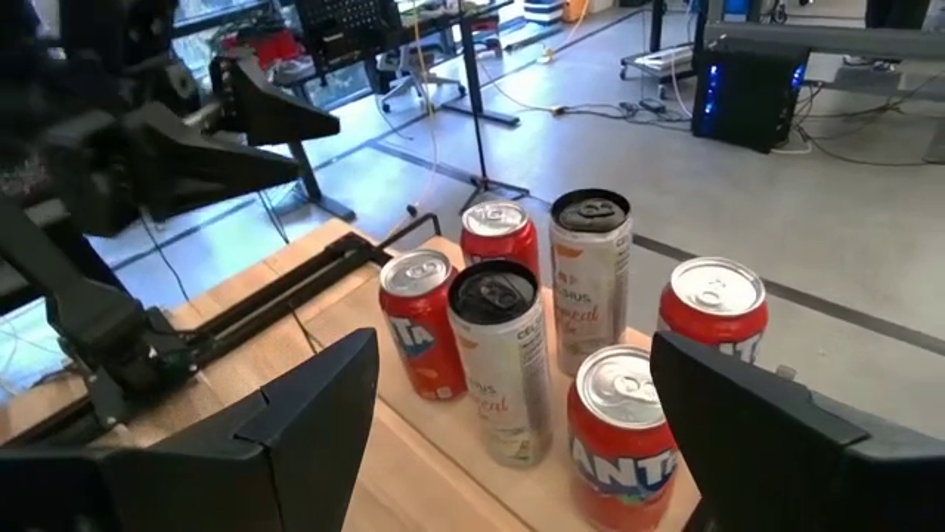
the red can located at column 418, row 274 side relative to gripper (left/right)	left
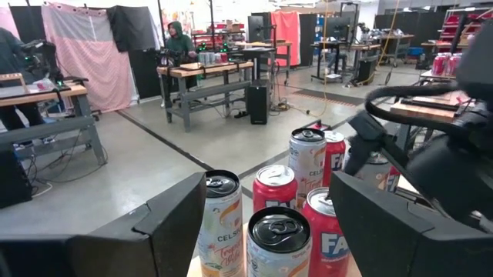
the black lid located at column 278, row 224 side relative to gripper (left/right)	right
